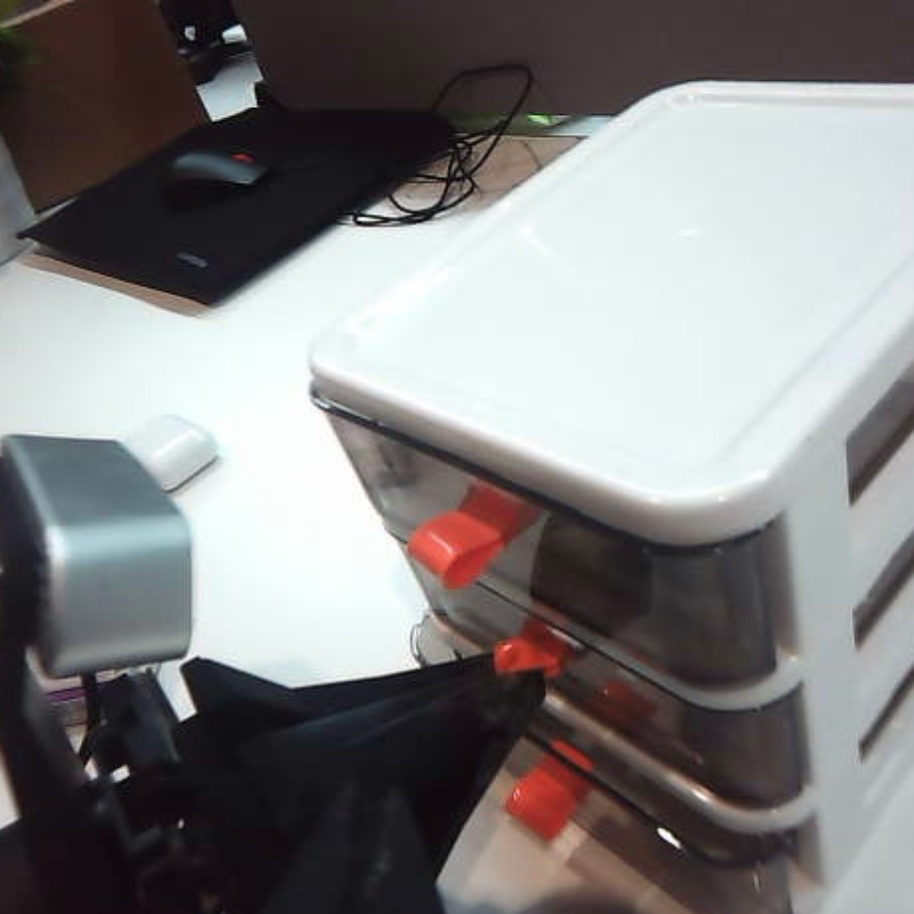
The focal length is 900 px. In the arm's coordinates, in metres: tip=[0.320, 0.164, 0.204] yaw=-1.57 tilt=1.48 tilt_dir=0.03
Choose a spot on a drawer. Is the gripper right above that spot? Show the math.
Drawer: at (747, 397)
Going straight down, the gripper lands: below the image
Offset right in the image ≈ 0.058 m
Offset up in the image ≈ 0.092 m
Image right, in the arm's axes = (cos(yaw), sin(yaw)) = (cos(-1.57), sin(-1.57)) = (0.001, -1.000)
Image up, in the arm's axes = (-sin(yaw), cos(yaw)) = (1.000, 0.001)
Move = offset right × image right + offset up × image up = 0.058 × (0.001, -1.000) + 0.092 × (1.000, 0.001) = (0.092, -0.058) m
New position = tip + move = (0.320, 0.164) + (0.092, -0.058) = (0.412, 0.106) m
Distance to move = √(0.092² + (-0.058)²) = 0.109 m
Lined up (within 0.02 m)? 0.109 ≥ 0.02, so no
